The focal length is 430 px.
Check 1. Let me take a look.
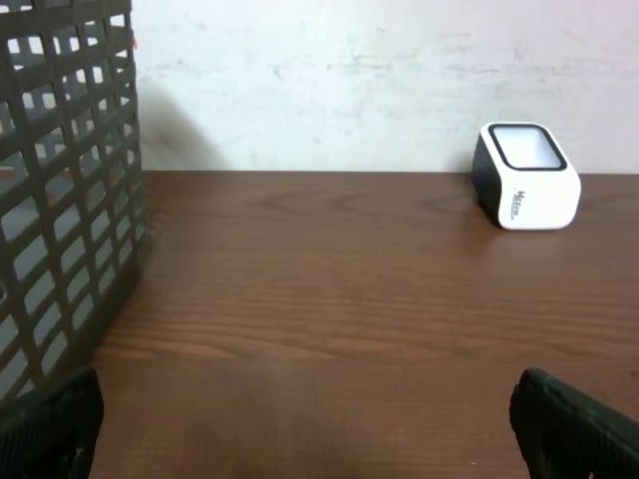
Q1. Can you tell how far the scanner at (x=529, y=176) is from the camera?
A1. I'd say 464 mm.

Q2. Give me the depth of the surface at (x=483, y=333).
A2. Somewhere near 350 mm.

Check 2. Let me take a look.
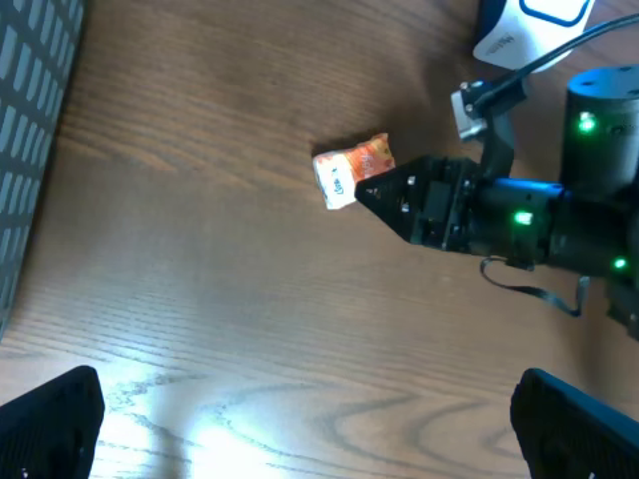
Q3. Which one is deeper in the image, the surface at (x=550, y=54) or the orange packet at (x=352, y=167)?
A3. The more distant is the orange packet at (x=352, y=167).

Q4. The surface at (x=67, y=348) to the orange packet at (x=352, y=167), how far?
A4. The distance is about 302 mm.

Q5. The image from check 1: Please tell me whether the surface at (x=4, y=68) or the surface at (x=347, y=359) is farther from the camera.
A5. That would be the surface at (x=347, y=359).

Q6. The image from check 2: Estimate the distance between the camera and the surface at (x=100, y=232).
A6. About 379 mm.

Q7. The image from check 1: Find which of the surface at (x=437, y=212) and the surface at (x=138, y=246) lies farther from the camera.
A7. The surface at (x=437, y=212) is farther.

